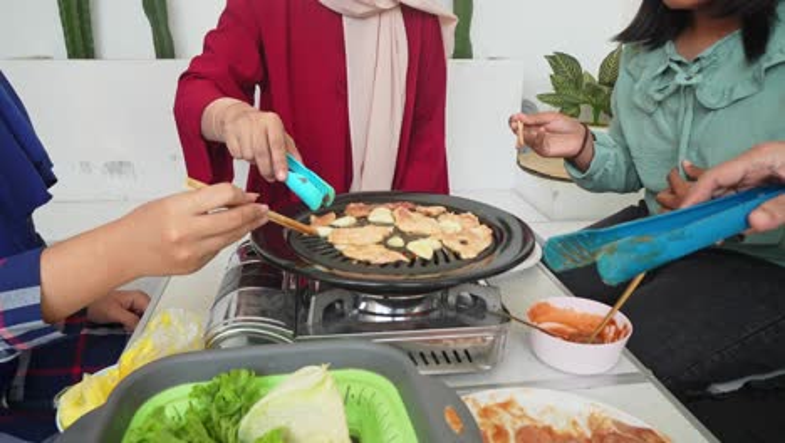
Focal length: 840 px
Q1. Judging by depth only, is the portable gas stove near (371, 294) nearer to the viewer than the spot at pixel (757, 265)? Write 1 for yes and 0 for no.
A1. 1

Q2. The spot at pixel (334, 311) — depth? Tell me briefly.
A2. The camera is 947 millimeters from the spot at pixel (334, 311).

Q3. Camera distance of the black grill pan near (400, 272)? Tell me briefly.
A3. About 931 millimeters from the camera.

